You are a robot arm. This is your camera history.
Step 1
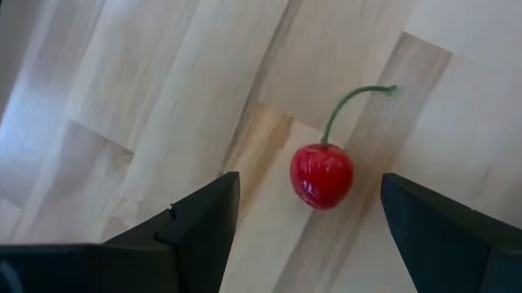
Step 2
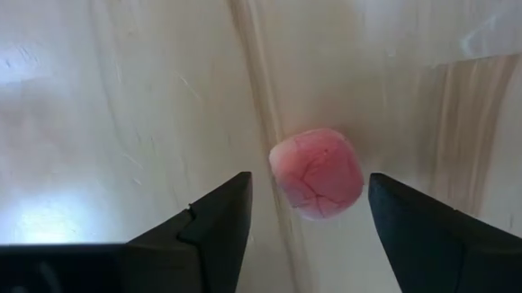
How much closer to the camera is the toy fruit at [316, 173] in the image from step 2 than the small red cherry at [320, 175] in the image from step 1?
1.1 inches
